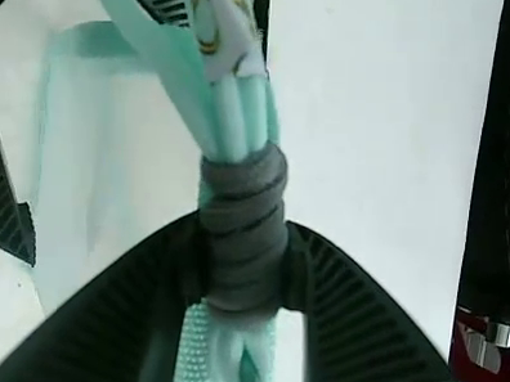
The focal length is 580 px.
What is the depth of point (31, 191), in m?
0.269
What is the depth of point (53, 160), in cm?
27.0
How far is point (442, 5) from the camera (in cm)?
33.2
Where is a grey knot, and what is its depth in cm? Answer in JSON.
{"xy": [244, 218], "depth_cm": 11.8}
